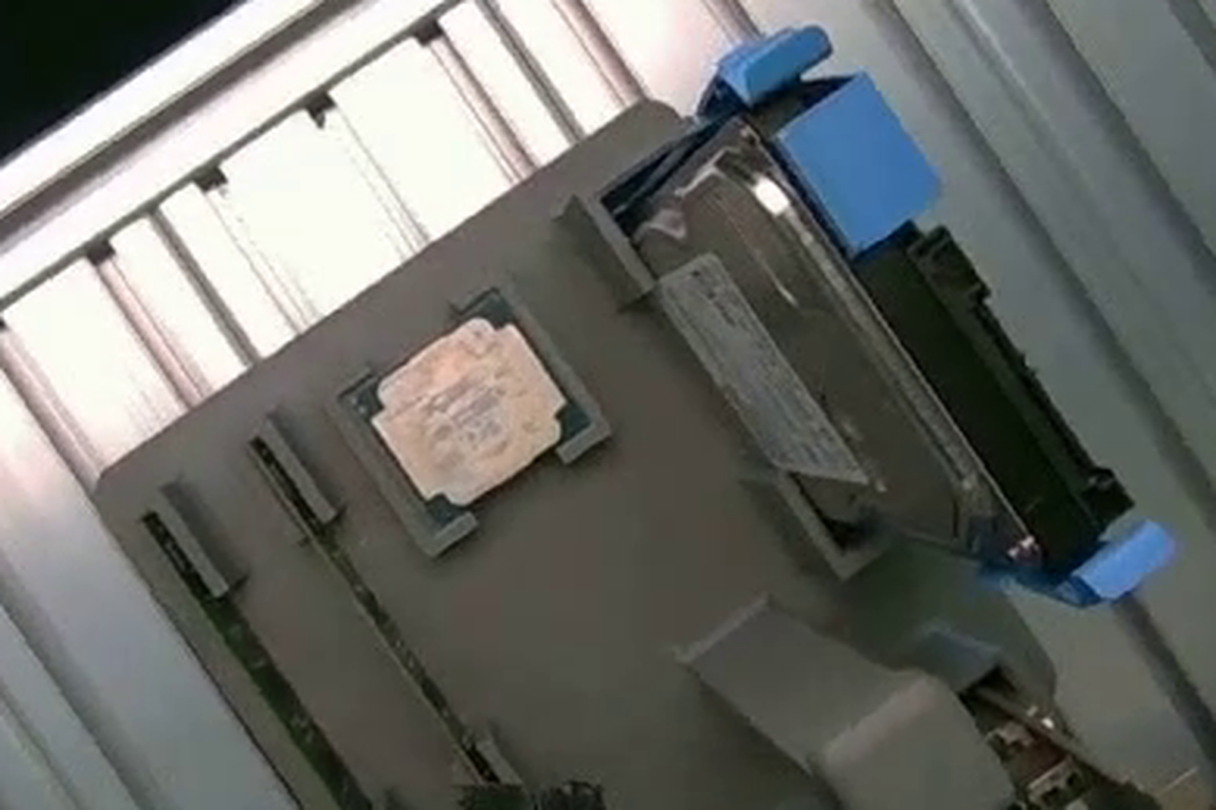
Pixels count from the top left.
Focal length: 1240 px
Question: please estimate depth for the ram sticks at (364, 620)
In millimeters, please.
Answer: Approximately 361 mm.

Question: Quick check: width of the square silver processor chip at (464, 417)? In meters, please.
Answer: It's about 0.052 m across.

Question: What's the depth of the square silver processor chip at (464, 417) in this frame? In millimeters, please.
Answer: 350 mm from the camera.

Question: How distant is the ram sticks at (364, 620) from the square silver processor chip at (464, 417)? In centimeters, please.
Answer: Somewhere around 6.7 cm.

